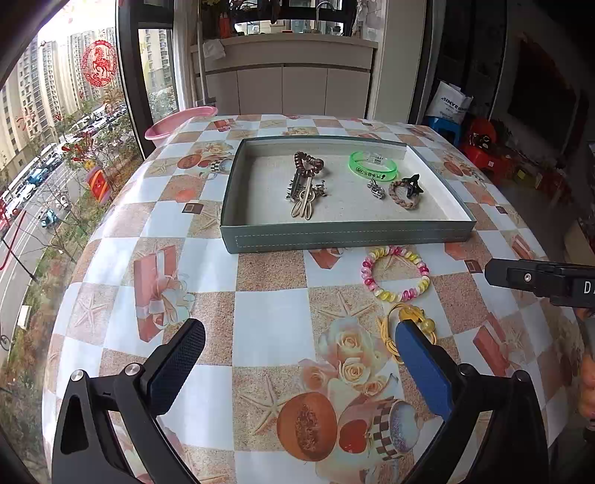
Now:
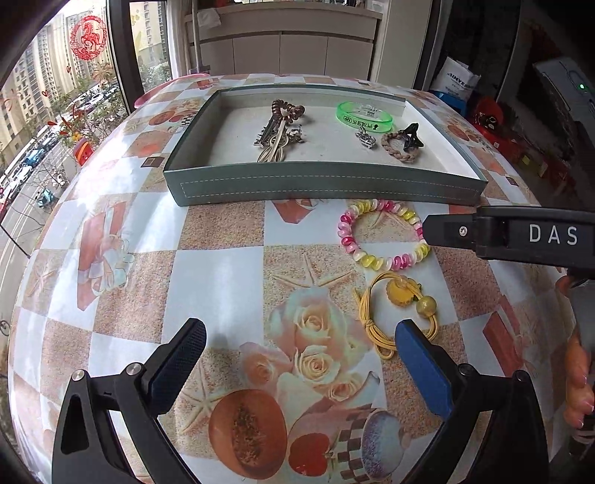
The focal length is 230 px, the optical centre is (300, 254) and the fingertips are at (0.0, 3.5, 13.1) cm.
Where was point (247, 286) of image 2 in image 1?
[298, 318]
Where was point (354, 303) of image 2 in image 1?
[377, 326]
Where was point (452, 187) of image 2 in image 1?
[447, 230]
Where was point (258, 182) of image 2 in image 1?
[298, 237]
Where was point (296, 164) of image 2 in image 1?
[327, 224]
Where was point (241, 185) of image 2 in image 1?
[285, 239]
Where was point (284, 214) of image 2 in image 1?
[319, 261]
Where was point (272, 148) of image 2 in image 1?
[302, 203]
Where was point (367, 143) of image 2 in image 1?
[377, 195]
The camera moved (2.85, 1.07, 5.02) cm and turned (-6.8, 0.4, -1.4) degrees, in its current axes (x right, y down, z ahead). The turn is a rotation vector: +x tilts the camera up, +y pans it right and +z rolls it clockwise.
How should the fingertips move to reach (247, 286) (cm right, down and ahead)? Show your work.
Same point in image 1: (298, 318)
Lens distortion: small
Corrected for the turn = (298, 318) rotated by (6.8, -0.4, 1.4) degrees = (295, 289)
Parallax in x = 295 - 247 = 48 px
Pixels from centre = 295 - 300 = -5 px
Depth = (focal length * move right - pixels from centre * move ahead) / parallax = (230 * 2.85 - (-5) * 5.02) / 48 = (655.5 - (-25.1)) / 48 = 680.6 / 48 = 14.2 cm
Right of the camera = (x - centre x) * depth / focal length = (247 - 300) * 14.2 / 230 = -3.3 cm
Down from the camera = (y - centre y) * depth / focal length = (286 - 254) * 14.2 / 230 = 2.0 cm
From the fingertips = (right, down, depth) - fingertips = (-3.3, 2.0, 14.2) - (0.0, 3.5, 13.1) = (-3.3, -1.5, 1.1) cm
Between the fingers? no
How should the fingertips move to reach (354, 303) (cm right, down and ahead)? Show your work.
Same point in image 1: (377, 326)
Lens distortion: too large to triangulate
Depth by eye: about 13.2 cm
Right of the camera = (x - centre x) * depth / focal length = (354 - 300) * 13.2 / 230 = 3.1 cm
Down from the camera = (y - centre y) * depth / focal length = (303 - 254) * 13.2 / 230 = 2.8 cm
From the fingertips = (right, down, depth) - fingertips = (3.1, 2.8, 13.2) - (0.0, 3.5, 13.1) = (3.1, -0.7, 0.1) cm
Between the fingers? maybe
